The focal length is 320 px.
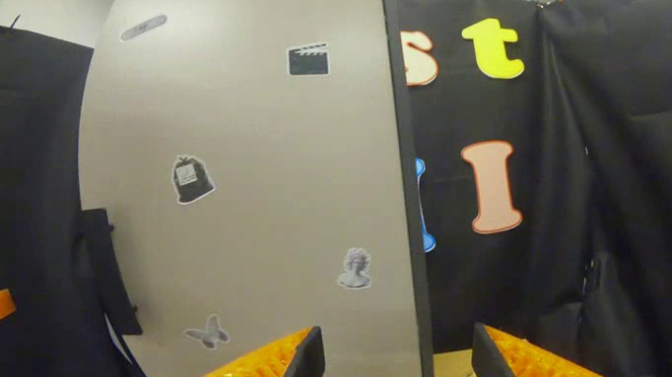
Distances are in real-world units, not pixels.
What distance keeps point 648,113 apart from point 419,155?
0.664 metres

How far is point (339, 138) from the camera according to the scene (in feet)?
1.058

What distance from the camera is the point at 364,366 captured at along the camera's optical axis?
0.319m

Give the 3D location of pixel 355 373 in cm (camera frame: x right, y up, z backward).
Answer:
(1.2, -25.3, -31.7)

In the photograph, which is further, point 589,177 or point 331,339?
point 589,177

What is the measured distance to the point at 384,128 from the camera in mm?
335

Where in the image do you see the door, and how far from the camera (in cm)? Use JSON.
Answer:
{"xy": [256, 212], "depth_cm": 30.0}

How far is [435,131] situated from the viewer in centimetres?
86.9

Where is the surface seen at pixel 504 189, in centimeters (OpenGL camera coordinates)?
(49.8, -0.1, -82.8)

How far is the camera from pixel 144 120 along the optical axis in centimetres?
27.4

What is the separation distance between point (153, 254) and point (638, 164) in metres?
0.968

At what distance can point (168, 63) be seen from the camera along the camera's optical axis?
279mm

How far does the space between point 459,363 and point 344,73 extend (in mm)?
823

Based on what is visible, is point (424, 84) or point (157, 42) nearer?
point (157, 42)

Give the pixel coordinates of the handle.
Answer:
(108, 271)

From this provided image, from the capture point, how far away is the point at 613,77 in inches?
20.92

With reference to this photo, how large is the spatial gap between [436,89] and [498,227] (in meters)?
0.518

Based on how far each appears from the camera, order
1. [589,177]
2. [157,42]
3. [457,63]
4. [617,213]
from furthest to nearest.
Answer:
[457,63] → [589,177] → [617,213] → [157,42]

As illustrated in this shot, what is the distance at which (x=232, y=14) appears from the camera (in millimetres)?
297
